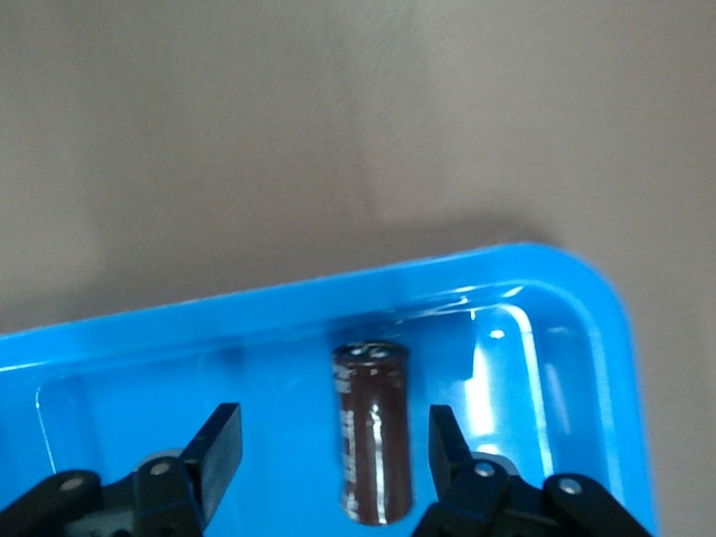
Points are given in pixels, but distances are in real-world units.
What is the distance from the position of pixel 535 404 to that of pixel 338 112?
0.140 m

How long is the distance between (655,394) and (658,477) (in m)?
0.035

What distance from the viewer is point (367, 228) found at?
17.4cm

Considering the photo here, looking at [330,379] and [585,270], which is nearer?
[585,270]

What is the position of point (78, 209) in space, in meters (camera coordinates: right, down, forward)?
(-0.120, -0.027, 0.182)

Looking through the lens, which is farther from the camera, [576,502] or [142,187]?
[142,187]

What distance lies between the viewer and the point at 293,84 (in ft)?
0.560

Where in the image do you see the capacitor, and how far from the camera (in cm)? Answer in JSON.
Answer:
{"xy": [373, 431], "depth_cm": 15.1}

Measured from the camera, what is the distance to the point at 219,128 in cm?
17.4

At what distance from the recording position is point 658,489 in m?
0.176

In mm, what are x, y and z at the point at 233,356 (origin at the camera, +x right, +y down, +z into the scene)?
(-53, 34, 179)

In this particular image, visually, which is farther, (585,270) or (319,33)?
(319,33)

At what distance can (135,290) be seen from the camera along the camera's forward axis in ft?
0.602

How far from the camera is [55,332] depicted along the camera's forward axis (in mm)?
152

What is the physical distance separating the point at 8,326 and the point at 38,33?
0.124 meters

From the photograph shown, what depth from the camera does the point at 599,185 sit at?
166 millimetres

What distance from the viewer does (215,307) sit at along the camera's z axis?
0.146 metres

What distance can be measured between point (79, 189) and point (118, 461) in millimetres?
119
